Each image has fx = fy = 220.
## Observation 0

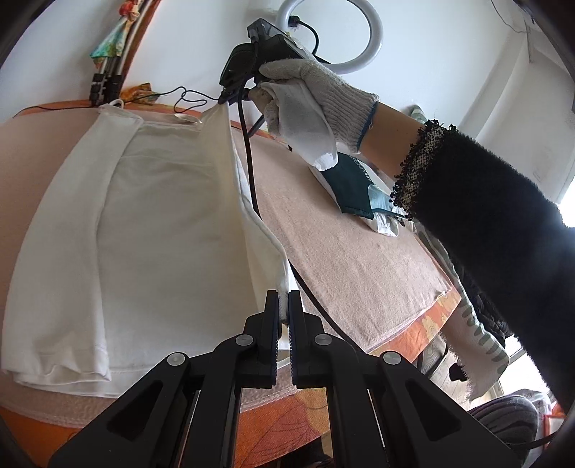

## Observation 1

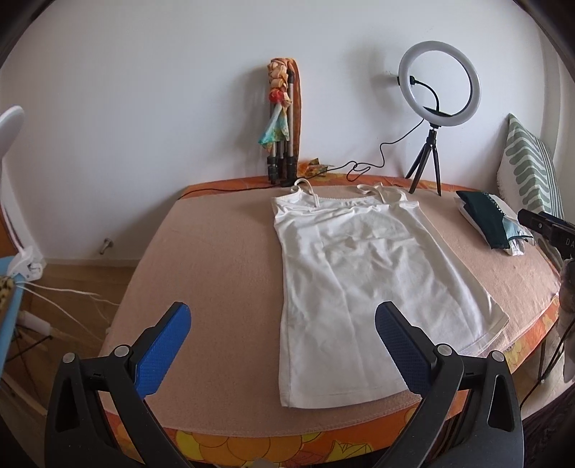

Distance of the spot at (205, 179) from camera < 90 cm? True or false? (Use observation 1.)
true

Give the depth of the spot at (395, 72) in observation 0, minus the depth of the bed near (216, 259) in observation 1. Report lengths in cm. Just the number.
19.0

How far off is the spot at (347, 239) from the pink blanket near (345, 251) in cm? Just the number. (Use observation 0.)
3.7

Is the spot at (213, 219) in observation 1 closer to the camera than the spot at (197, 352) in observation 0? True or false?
false

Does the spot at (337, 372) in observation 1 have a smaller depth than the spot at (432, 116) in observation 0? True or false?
true

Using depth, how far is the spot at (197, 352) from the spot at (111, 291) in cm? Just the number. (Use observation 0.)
7.1

